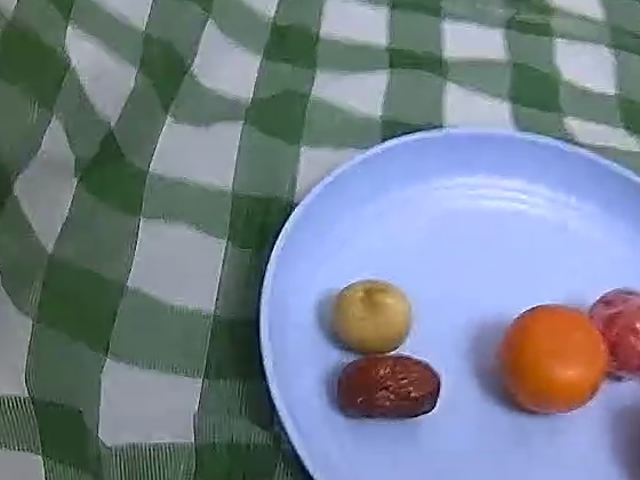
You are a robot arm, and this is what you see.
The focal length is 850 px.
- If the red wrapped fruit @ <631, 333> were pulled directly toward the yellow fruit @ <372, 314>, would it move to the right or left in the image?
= left
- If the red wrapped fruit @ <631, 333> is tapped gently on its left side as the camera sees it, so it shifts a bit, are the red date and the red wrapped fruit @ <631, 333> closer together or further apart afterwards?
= further apart
